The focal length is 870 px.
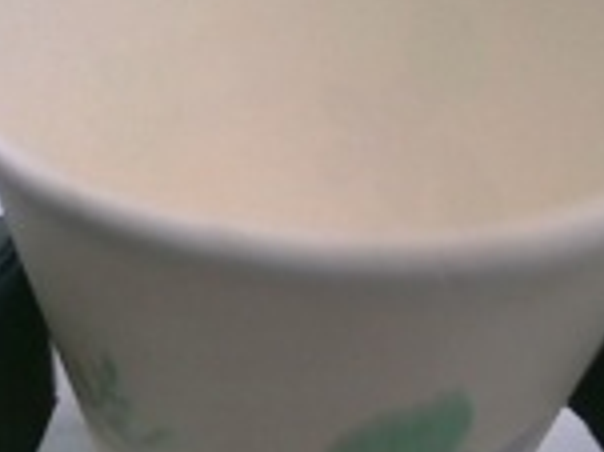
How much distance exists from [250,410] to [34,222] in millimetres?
25

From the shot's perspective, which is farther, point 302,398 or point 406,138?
point 406,138

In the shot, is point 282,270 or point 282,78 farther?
point 282,78

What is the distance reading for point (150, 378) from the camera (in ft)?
0.21

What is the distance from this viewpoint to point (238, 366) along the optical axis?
0.07 m

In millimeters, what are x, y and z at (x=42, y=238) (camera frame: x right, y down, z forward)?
(-19, 1, 62)

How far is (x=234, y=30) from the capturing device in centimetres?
9.8

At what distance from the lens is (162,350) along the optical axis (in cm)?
6.3

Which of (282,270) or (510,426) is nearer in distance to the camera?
(282,270)

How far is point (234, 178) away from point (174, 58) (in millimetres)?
16

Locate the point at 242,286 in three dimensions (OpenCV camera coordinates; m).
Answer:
(-0.004, 0.004, 0.054)

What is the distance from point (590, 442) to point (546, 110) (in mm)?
72

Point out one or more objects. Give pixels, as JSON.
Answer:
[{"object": "cup", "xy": [350, 246]}]

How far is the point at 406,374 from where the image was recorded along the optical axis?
71mm

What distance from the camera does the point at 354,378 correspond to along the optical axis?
0.230 ft

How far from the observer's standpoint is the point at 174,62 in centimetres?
9.5

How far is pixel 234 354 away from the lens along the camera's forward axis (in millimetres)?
68
